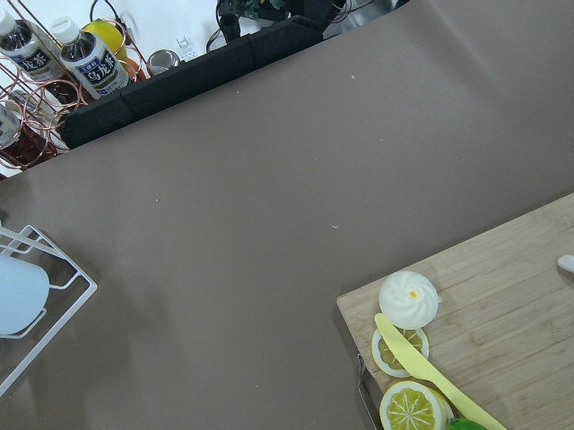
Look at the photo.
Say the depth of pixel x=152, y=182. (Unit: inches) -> 21.8
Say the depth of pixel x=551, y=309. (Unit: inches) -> 16.9
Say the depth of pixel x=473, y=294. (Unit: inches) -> 17.5
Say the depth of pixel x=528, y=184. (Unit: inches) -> 19.4
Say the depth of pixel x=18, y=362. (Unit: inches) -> 19.3
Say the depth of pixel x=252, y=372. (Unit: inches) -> 18.0
